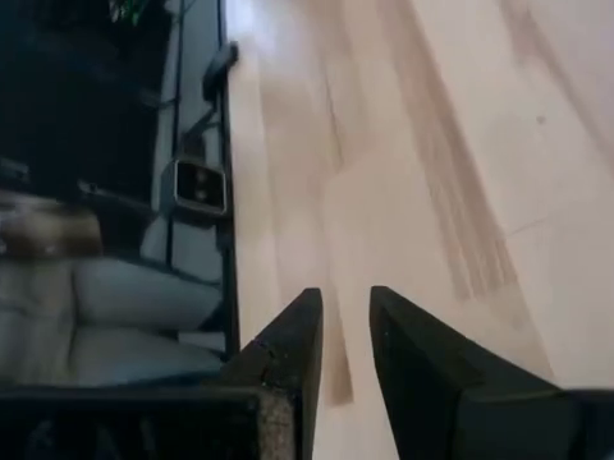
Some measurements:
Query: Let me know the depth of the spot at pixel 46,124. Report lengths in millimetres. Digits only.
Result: 2139
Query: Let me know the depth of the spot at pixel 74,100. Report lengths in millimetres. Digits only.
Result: 2277
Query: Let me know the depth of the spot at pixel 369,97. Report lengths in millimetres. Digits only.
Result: 254
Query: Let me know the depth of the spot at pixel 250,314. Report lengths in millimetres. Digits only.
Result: 284
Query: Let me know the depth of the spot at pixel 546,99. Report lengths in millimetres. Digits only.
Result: 174
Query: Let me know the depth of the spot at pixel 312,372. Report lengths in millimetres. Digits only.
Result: 77
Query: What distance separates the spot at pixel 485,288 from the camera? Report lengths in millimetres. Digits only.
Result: 173
